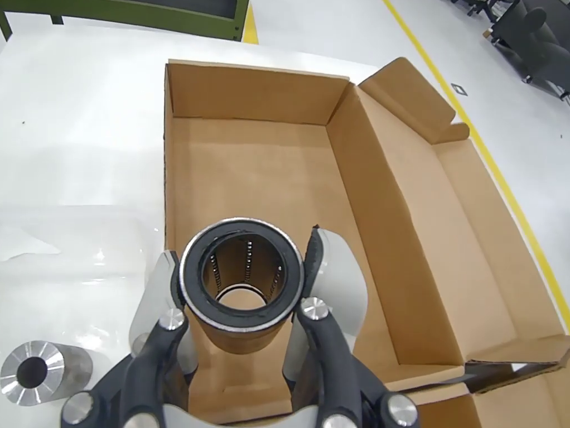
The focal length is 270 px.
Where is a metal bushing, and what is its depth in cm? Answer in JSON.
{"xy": [35, 371], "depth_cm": 15.7}
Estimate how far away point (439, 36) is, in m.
1.87
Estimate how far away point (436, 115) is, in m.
0.35
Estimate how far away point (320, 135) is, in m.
0.34
